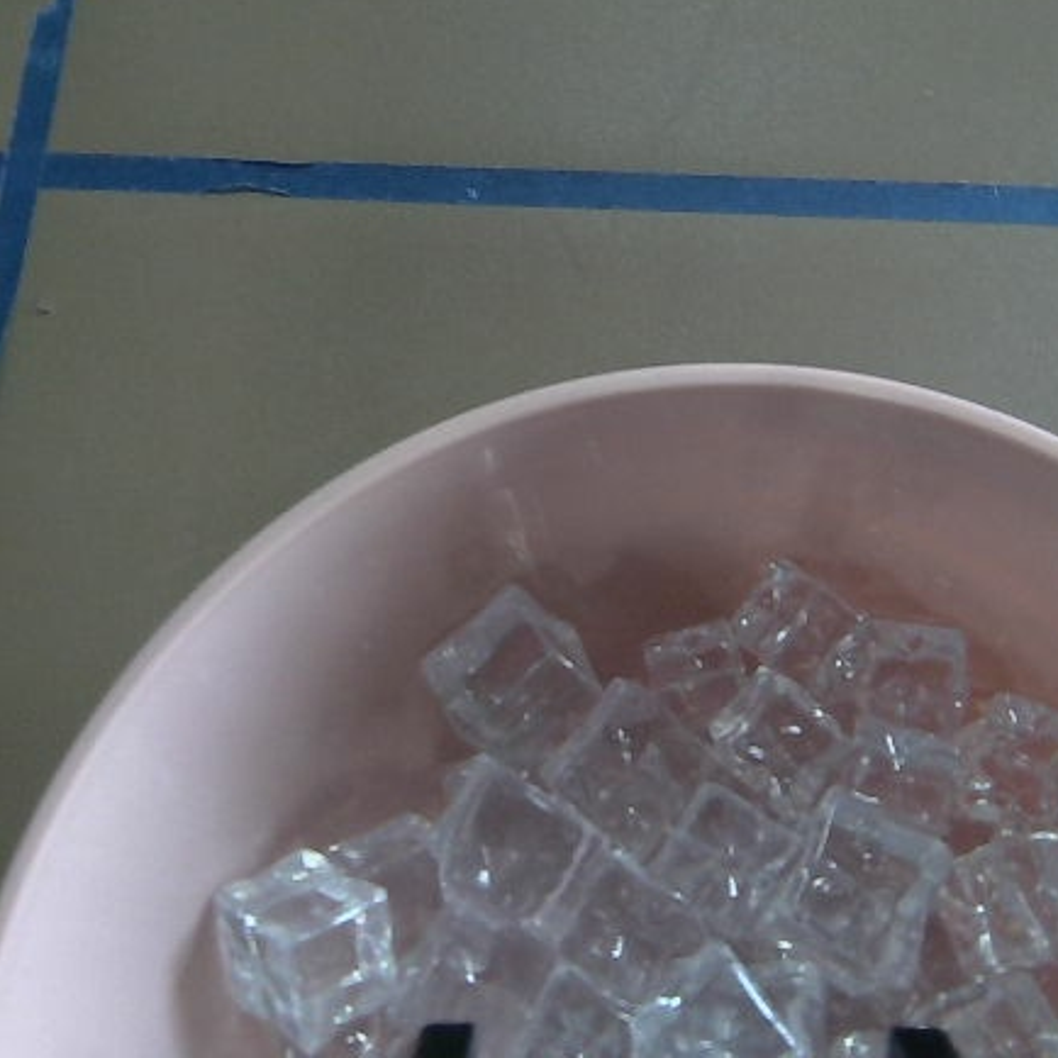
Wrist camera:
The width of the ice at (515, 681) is 2.8 centimeters.
